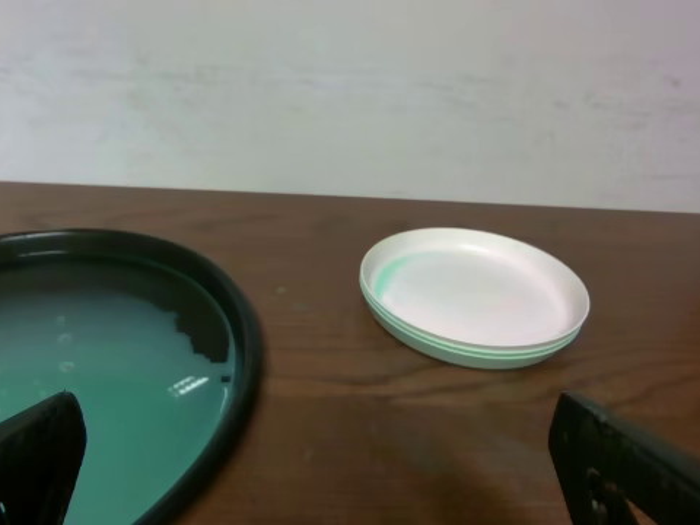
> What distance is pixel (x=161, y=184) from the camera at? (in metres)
The camera is 0.594 m from pixel (x=161, y=184).
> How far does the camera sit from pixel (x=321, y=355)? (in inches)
14.1 in.
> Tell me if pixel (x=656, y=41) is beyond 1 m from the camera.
no
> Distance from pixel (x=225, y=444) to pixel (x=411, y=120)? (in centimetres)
43.4 cm
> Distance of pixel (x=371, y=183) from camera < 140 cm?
yes
